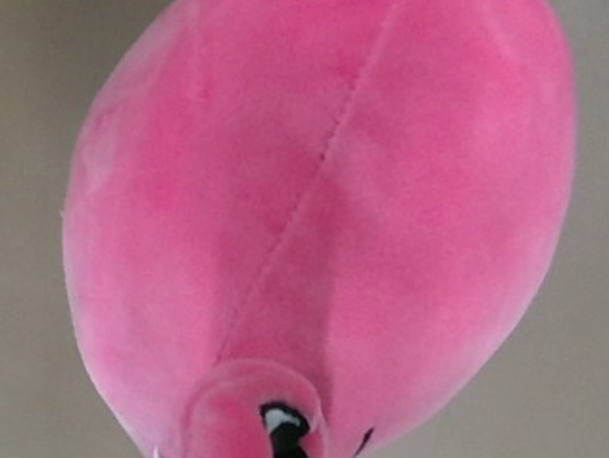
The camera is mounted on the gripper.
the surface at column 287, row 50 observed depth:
174 mm.
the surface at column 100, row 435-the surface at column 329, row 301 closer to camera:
The surface at column 329, row 301.
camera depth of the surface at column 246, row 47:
175 mm.
